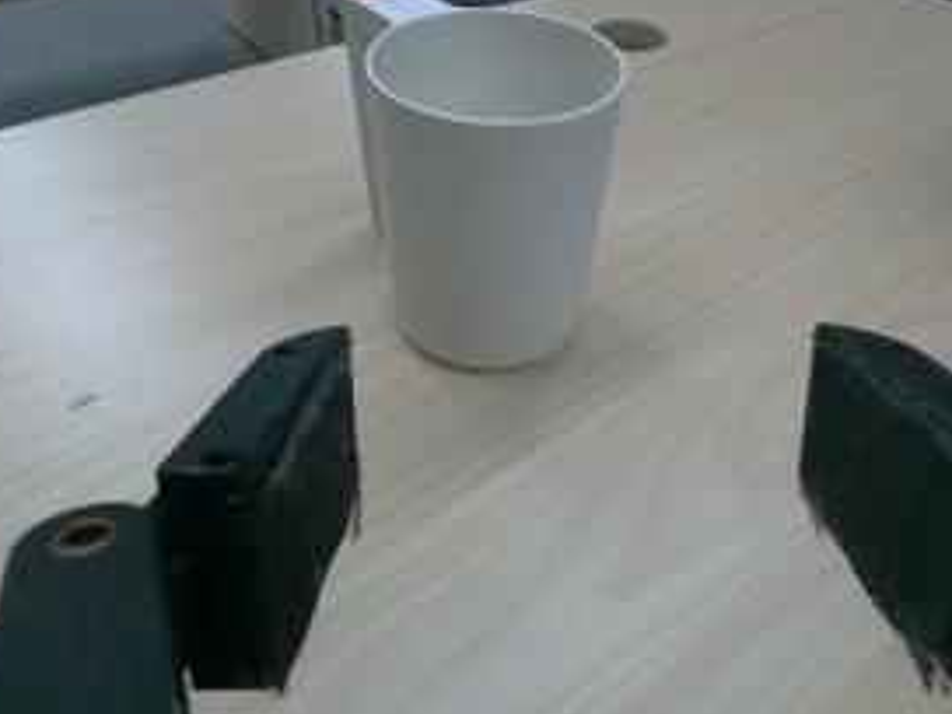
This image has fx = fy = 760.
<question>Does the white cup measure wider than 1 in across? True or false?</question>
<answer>True</answer>
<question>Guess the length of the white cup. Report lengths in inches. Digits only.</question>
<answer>4.5</answer>
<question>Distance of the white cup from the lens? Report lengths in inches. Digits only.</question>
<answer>10.2</answer>
